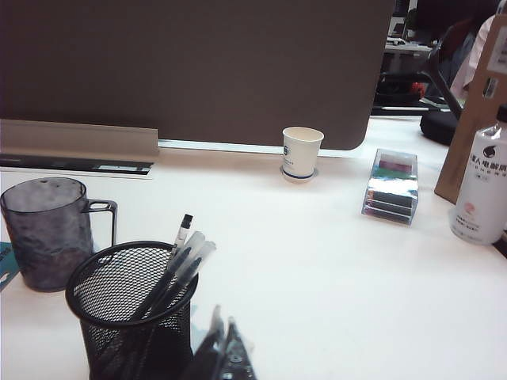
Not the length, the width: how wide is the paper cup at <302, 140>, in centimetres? It measures about 5.8 cm.
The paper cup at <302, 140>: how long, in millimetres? Looks like 96 mm.
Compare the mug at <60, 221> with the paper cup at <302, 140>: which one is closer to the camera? The mug, by the look of it.
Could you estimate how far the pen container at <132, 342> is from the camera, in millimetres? About 240 mm from the camera.
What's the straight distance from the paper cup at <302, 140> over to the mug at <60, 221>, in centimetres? About 38.6 cm apart.
